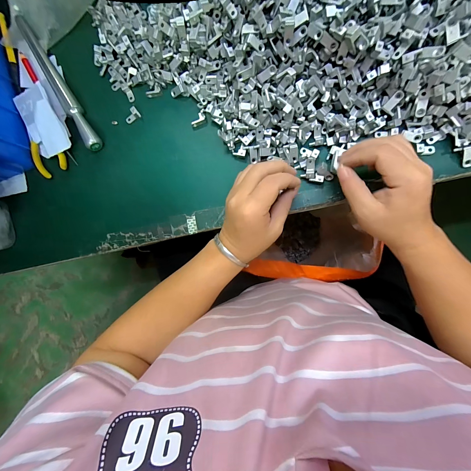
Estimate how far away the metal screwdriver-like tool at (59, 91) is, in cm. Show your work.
Edge pixels: (15, 14), (98, 151)
True size across the line of sight: about 22.9 cm
Size in pixels = sqrt((98 - 15)^2 + (151 - 14)^2) = 160 px
Focal length: about 230 px
Distance = focal length * true size / size in pixels = 230 * 22.9 / 160 = 32.9 cm
